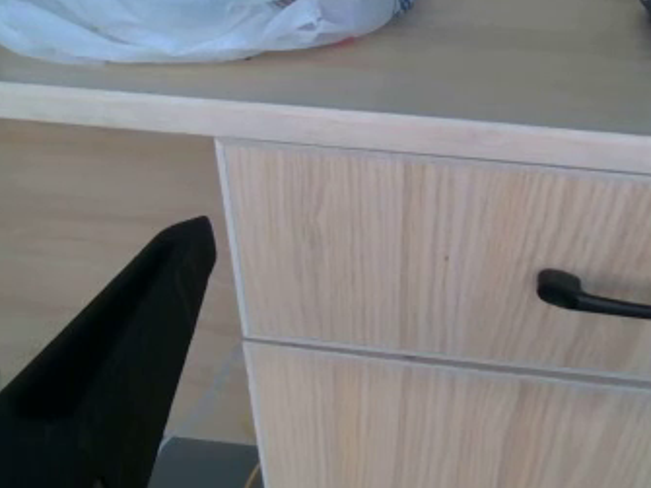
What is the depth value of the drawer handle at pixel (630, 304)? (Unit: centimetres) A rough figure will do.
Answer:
30
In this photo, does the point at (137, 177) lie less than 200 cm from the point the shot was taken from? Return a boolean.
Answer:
true
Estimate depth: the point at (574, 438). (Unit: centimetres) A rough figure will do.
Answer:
39
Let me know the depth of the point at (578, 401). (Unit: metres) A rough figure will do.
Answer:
0.37
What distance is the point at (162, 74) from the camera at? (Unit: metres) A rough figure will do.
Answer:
0.32
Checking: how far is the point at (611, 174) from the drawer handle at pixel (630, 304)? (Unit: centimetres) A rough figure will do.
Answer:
7
